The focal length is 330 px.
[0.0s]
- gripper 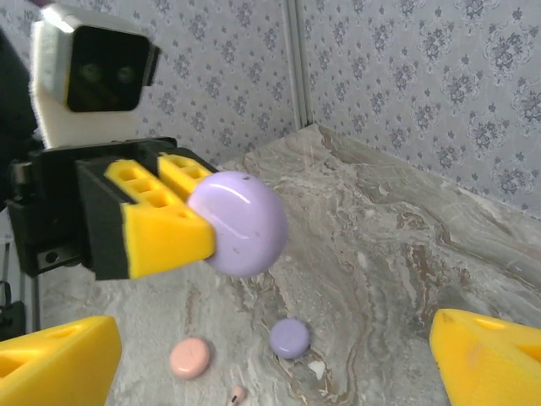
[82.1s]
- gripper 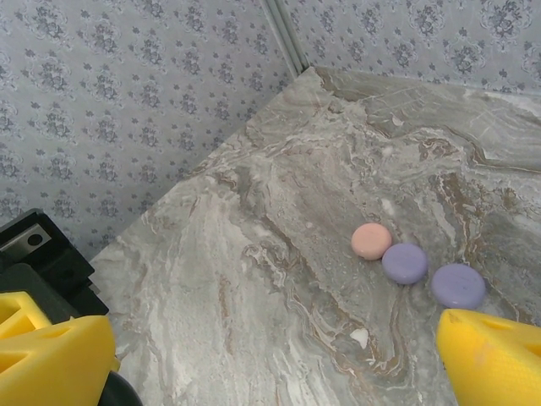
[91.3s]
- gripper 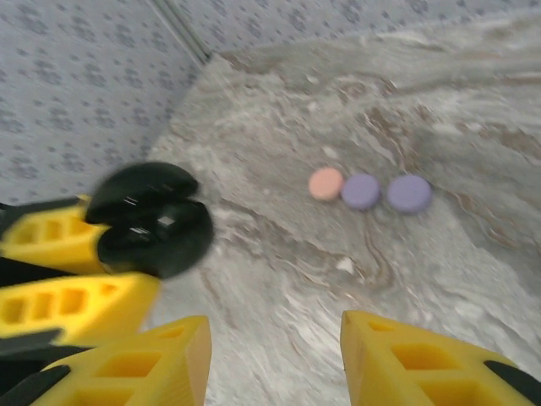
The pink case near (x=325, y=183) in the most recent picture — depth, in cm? 44.8 cm.
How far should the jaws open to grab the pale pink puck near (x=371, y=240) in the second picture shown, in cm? Probably around 4.5 cm.
